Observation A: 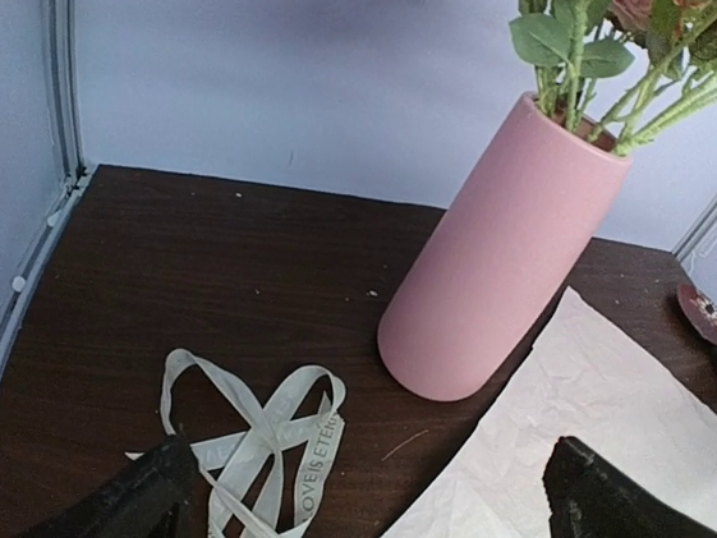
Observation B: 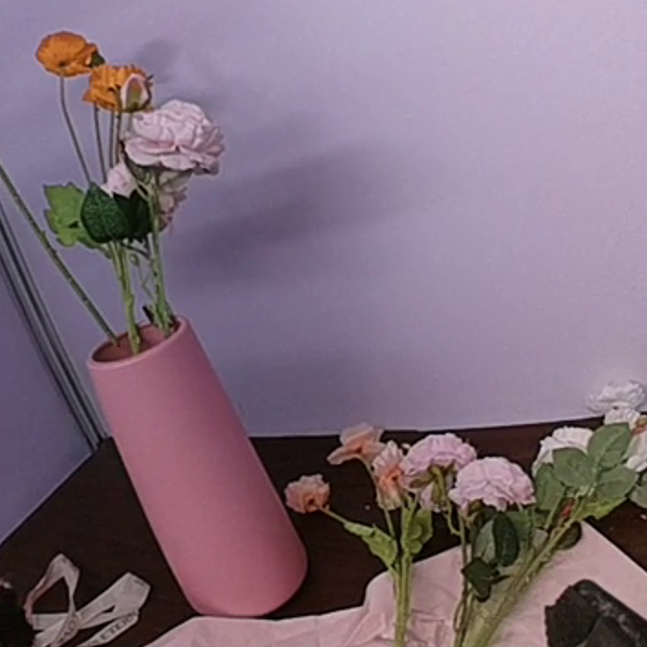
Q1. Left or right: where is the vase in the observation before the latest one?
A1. Right.

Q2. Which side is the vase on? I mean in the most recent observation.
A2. Left.

